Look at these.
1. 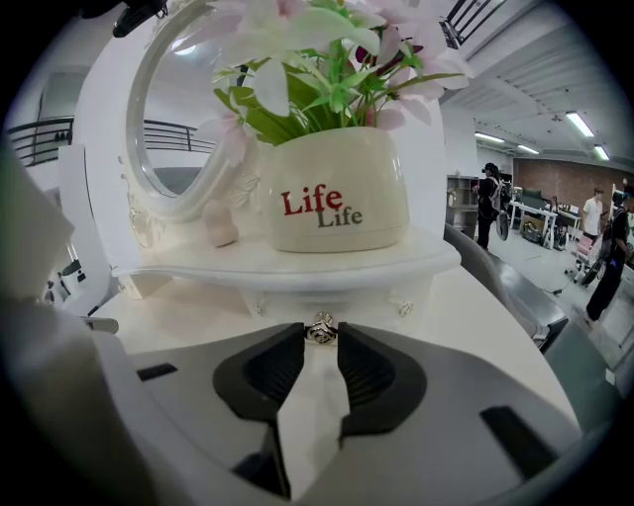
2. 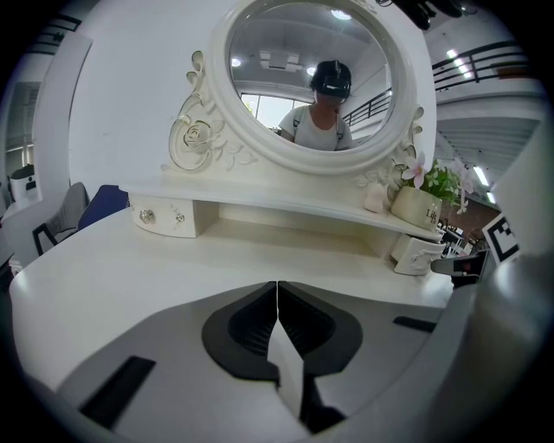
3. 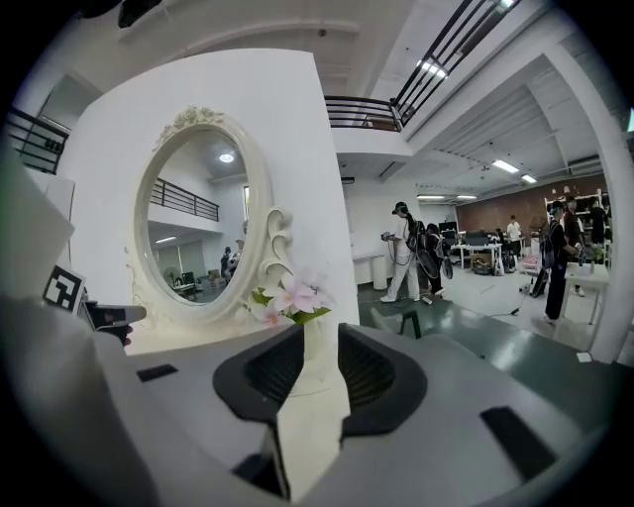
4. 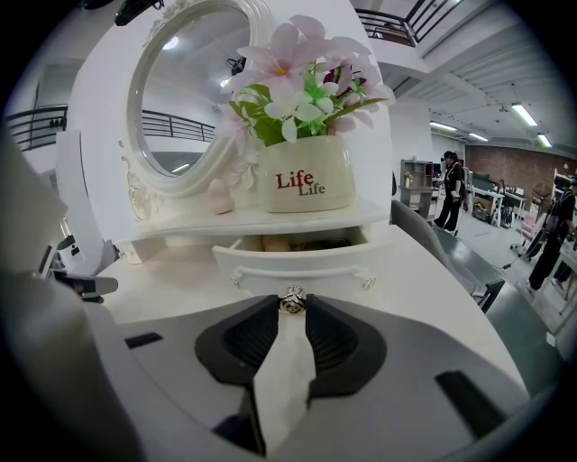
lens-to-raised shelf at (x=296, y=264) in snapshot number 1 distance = 9.7 cm
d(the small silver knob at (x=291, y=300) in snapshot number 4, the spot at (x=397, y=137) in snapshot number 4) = 371.0 cm
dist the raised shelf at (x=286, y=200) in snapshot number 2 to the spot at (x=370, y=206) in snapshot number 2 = 18.0 cm
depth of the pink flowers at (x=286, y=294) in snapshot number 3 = 22.0 cm
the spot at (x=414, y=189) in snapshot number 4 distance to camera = 252.2 cm
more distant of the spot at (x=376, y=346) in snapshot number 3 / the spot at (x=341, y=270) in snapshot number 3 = the spot at (x=341, y=270) in snapshot number 3
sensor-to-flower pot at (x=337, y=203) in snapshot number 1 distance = 8.3 cm
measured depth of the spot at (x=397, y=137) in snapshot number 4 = 218.6 cm
